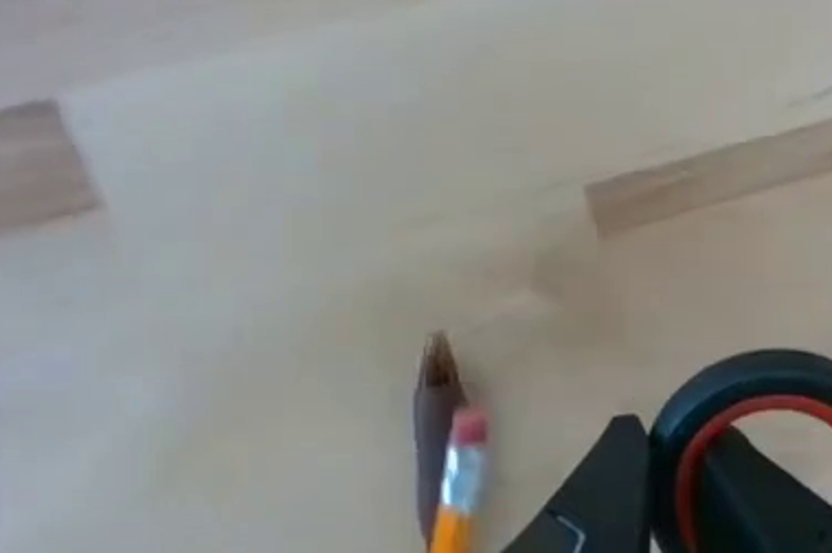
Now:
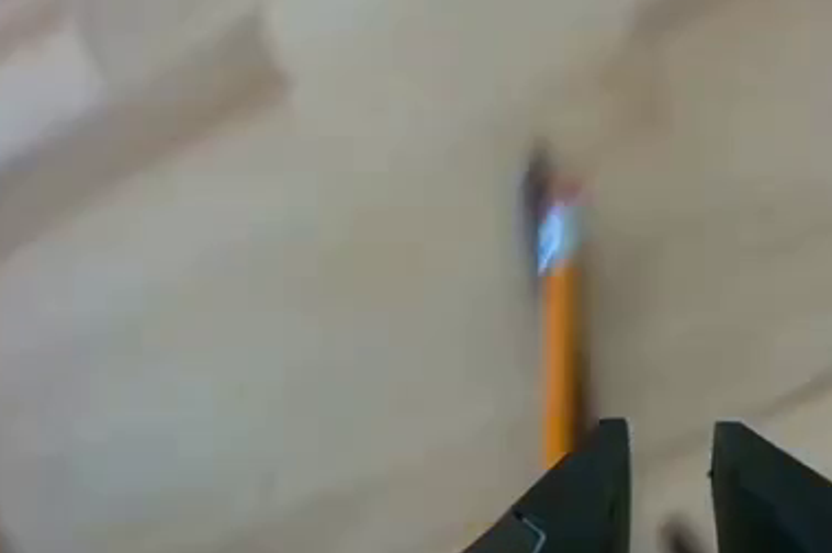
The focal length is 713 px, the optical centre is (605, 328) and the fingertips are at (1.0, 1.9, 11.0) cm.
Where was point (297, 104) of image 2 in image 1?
[111, 228]
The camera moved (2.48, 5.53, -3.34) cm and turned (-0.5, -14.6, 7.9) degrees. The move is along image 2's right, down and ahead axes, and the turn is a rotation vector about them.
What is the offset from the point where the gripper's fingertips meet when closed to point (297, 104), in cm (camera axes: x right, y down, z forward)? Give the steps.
In image 1: (111, 228)
Lens distortion: small
With the camera's turn undone = (111, 228) rotated by (0.5, 14.6, -7.9) degrees = (335, 283)
Parallax in y = 283 − 104 = 179 px
Pixels from centre = 283 − 328 = -45 px
Depth = (focal length × move down − pixels from centre × move ahead) ÷ parallax = (713 × 5.53 − (-45) × (-3.34)) ÷ 179 = (3942.89 − 150.3) ÷ 179 = 3792.59 ÷ 179 = 21.2 cm
Right of the camera = (x − centre x) × depth ÷ focal length = (297 − 605) × 21.2 ÷ 713 = -9.2 cm
Down from the camera = (y − centre y) × depth ÷ focal length = (104 − 328) × 21.2 ÷ 713 = -6.7 cm
Offset = (right, down, depth) − fingertips = (-9.2, -6.7, 21.2) − (1.0, 1.9, 11.0) = (-10.2, -8.6, 10.2) cm
Would closing now pinch that exact spot? no
